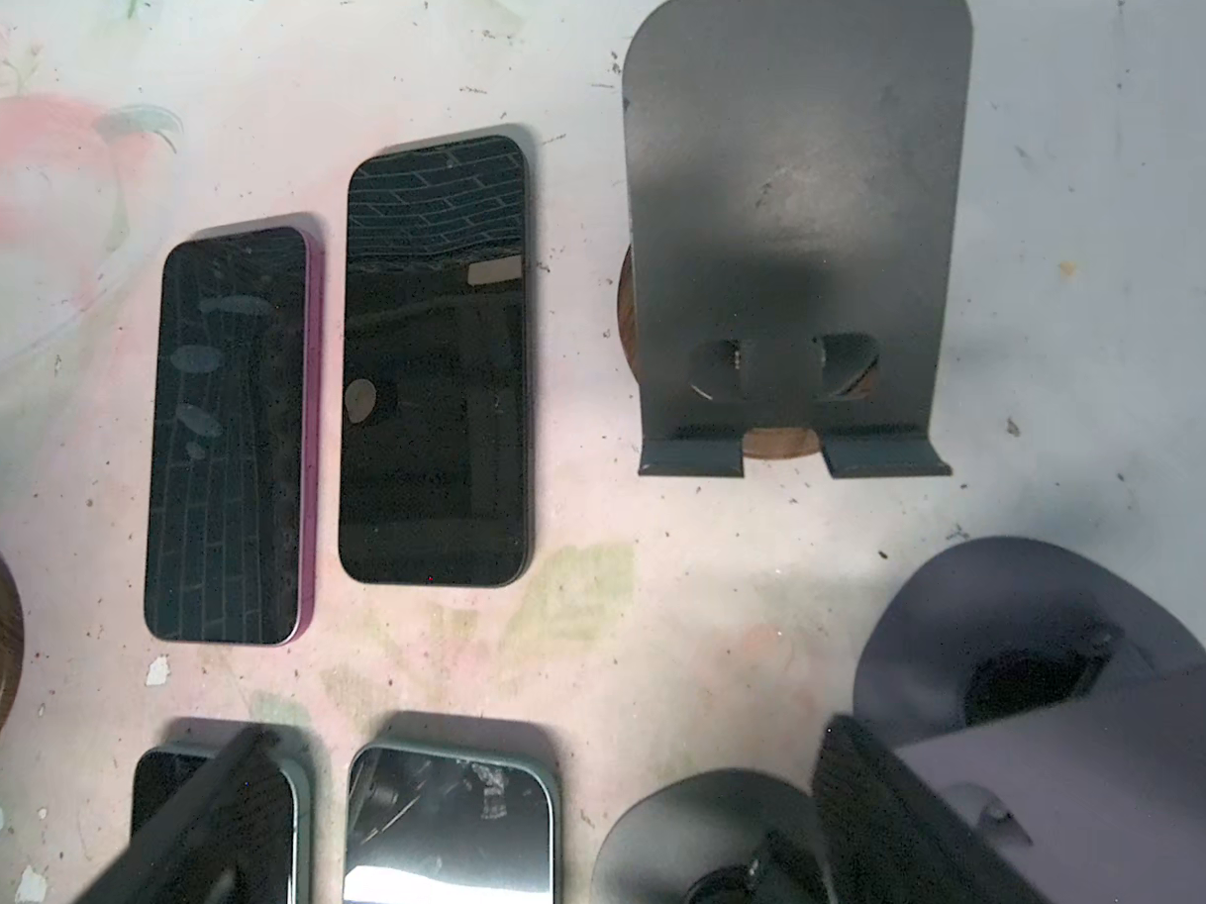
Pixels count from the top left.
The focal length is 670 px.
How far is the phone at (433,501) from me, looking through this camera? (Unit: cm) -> 23.1 centimetres
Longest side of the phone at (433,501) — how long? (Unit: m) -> 0.147 metres
